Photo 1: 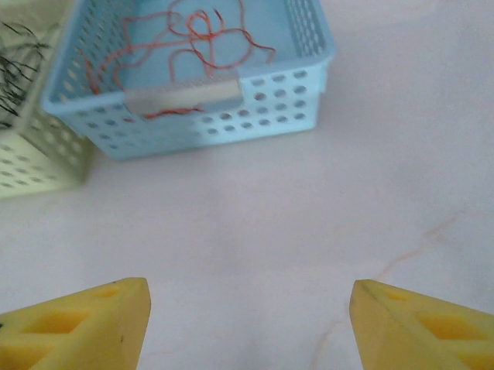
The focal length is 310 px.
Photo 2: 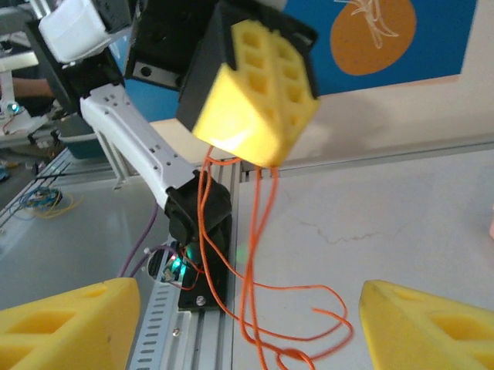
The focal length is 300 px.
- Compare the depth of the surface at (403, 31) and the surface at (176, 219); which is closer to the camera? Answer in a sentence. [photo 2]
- Of the surface at (403, 31) and the surface at (176, 219), the camera is closer to the surface at (176, 219).
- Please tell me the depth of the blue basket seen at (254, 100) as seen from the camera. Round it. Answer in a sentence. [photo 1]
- The picture puts the blue basket seen at (254, 100) at a depth of 22 centimeters.
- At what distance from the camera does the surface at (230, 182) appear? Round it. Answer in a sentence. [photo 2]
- From the lens, the surface at (230, 182) is about 67 centimeters away.
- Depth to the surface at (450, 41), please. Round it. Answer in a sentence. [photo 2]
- The distance between the lens and the surface at (450, 41) is 59 centimeters.
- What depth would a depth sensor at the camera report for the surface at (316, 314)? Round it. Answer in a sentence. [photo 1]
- Looking through the camera, the surface at (316, 314) is about 19 centimeters away.
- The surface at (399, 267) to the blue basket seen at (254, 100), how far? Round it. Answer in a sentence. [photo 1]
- The distance from the surface at (399, 267) to the blue basket seen at (254, 100) is 15 centimeters.
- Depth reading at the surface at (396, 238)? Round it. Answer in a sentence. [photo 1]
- The range from the camera to the surface at (396, 238) is 21 centimeters.
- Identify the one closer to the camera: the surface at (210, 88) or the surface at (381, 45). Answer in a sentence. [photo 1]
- Between the surface at (210, 88) and the surface at (381, 45), the one more in the foreground is the surface at (210, 88).
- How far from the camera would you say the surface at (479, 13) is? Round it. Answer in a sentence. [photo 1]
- The distance from the camera to the surface at (479, 13) is 31 centimeters.
